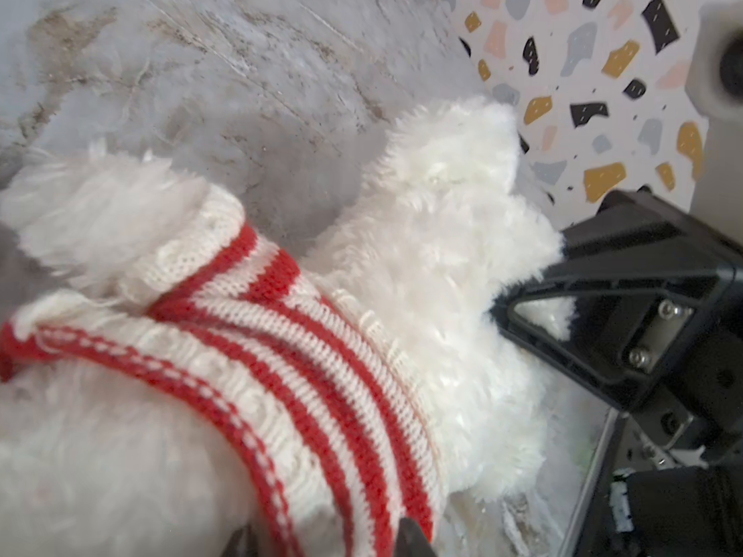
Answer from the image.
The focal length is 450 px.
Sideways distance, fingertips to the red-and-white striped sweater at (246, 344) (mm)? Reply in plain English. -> Close to 16 millimetres to the left.
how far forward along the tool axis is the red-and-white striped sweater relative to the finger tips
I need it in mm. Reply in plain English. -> The red-and-white striped sweater is 25 millimetres ahead.
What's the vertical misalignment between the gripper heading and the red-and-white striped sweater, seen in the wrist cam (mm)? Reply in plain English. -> 33 millimetres up.
